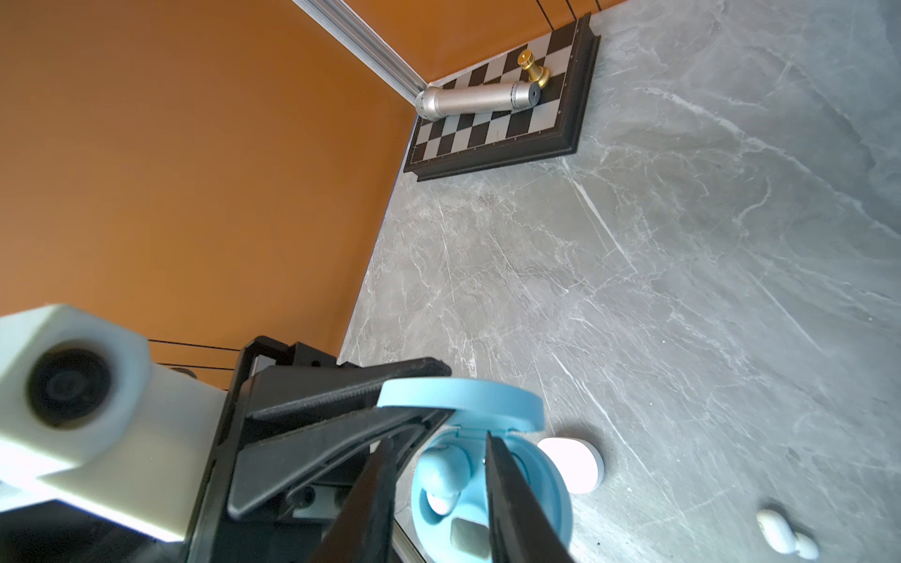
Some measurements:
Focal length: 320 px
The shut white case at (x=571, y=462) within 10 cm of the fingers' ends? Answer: no
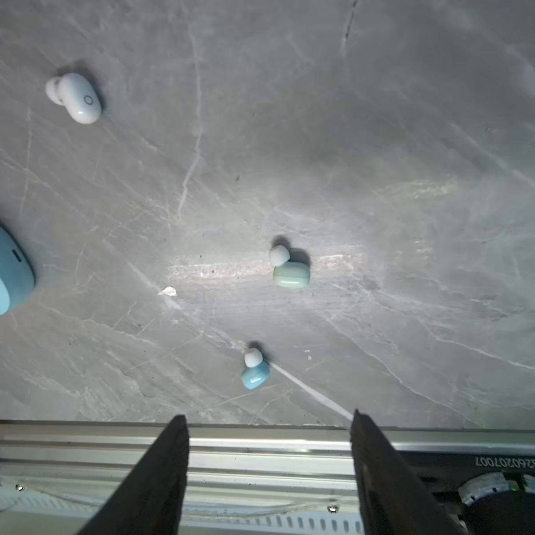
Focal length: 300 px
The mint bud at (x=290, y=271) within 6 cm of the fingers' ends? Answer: no
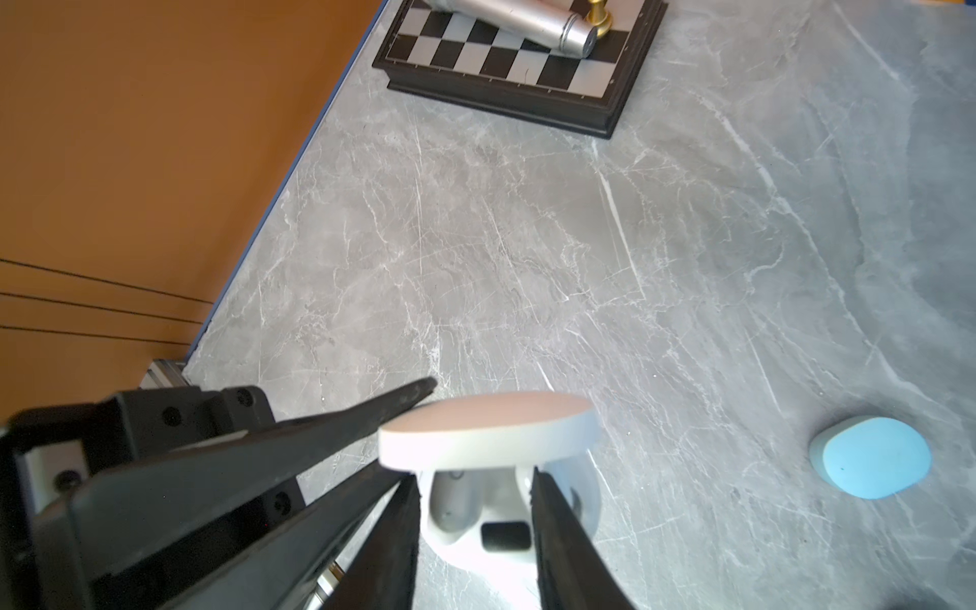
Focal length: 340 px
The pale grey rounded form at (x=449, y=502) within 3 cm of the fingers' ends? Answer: yes
